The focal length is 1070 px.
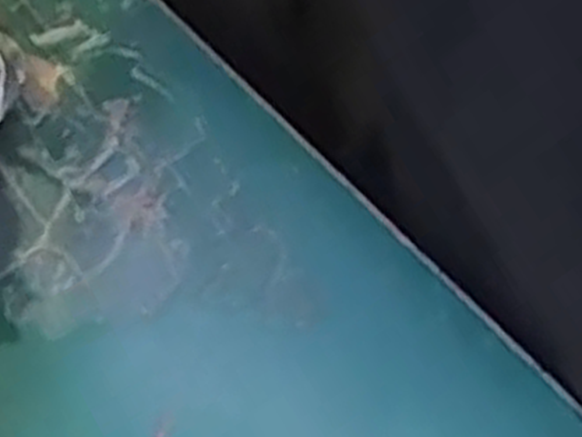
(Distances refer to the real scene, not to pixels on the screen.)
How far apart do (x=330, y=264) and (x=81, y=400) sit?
0.087 meters

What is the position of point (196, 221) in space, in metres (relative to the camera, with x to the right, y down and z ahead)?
(-0.030, 0.001, 0.345)

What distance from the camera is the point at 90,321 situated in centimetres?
34.1

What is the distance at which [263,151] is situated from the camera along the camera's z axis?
34.8cm

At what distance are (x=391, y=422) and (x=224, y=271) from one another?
0.229ft

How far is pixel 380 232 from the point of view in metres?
0.340

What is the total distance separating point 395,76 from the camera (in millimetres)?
279

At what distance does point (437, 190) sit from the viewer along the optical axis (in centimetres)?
30.4

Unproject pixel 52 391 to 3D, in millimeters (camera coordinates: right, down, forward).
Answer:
(-73, 53, 336)

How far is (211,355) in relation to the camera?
335 millimetres

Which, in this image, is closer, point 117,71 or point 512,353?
point 512,353

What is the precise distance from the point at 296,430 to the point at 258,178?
0.263ft

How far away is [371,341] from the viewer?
1.095 feet

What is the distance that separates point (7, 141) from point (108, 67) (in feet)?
0.133

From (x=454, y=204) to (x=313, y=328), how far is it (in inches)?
2.55

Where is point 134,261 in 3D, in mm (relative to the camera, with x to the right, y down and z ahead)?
(-49, 14, 343)

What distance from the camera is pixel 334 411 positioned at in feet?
1.086

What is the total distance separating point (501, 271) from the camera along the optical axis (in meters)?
0.301

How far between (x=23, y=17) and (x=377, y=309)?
157 millimetres
